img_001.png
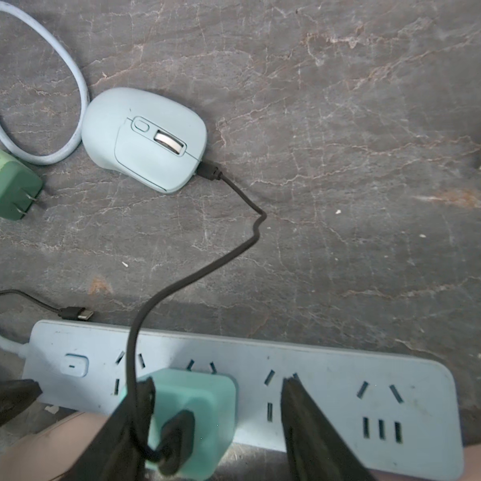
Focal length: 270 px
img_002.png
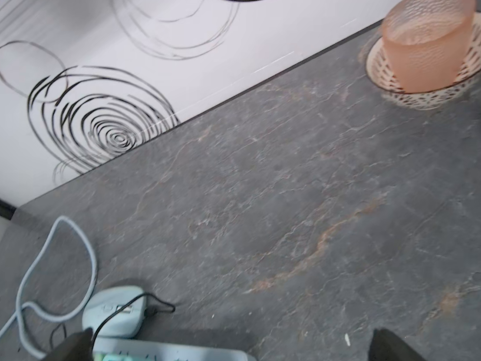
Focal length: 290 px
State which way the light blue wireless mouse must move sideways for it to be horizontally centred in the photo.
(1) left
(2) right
2
